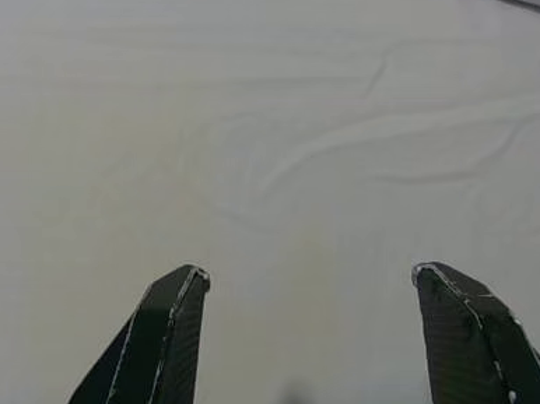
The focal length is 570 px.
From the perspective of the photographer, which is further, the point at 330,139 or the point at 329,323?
the point at 330,139

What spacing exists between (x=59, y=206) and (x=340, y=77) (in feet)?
0.38

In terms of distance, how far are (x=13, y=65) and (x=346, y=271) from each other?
0.16 meters

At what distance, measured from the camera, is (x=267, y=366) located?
175mm

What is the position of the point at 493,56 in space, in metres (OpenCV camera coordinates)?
(0.088, -0.057, 0.225)

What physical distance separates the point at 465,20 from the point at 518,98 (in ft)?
0.13

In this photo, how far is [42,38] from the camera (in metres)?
0.24

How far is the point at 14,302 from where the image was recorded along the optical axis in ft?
0.62

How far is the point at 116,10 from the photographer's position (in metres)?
0.24

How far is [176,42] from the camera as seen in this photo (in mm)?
231

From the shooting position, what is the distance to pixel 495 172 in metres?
0.20

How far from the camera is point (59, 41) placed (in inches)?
9.23

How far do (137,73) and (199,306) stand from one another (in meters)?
0.14

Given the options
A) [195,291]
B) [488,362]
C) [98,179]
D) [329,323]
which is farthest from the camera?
[98,179]

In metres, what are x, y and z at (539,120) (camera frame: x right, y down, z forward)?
(0.100, -0.030, 0.213)

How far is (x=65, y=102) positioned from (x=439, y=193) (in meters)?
0.14

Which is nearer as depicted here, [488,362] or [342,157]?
[488,362]

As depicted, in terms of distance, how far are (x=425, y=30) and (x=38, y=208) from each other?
16.4cm

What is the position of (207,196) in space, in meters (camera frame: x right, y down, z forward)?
(-0.022, -0.002, 0.202)

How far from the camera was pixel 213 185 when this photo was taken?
0.669ft

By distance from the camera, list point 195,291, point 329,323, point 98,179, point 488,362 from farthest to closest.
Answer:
point 98,179 → point 329,323 → point 195,291 → point 488,362

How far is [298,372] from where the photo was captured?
6.88 inches

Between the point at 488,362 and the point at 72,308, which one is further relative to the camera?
the point at 72,308
